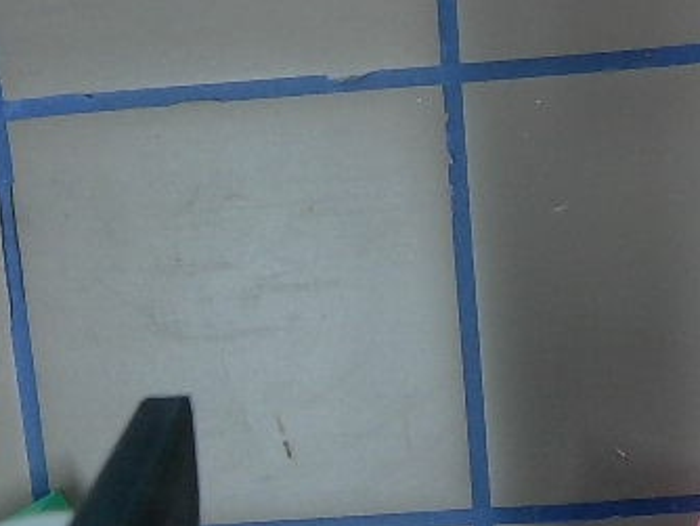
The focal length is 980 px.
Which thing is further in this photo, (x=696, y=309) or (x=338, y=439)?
(x=338, y=439)

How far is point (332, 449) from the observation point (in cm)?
53.3

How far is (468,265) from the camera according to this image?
50.6 centimetres

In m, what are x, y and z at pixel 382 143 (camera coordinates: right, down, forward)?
(0.017, -0.061, 0.498)

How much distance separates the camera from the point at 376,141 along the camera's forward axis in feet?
1.63

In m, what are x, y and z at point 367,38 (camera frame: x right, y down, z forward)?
(0.009, -0.113, 0.488)

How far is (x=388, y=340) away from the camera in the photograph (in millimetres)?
518

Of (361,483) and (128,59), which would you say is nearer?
(128,59)

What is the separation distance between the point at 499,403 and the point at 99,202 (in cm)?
23.4

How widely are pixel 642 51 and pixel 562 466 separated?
220 millimetres

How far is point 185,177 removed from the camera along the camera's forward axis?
51.2 cm

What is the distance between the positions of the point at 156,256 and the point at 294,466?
0.438 ft

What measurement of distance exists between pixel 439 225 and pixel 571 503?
6.49 inches

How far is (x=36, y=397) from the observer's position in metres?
0.54

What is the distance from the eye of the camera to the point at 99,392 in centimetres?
54.0

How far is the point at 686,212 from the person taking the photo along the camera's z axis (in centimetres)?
48.9

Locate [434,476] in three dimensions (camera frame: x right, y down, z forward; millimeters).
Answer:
(45, 113, 530)

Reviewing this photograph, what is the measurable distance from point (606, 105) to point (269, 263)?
191 mm

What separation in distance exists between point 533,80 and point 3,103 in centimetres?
27.3

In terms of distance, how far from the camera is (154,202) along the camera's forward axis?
51.7 cm
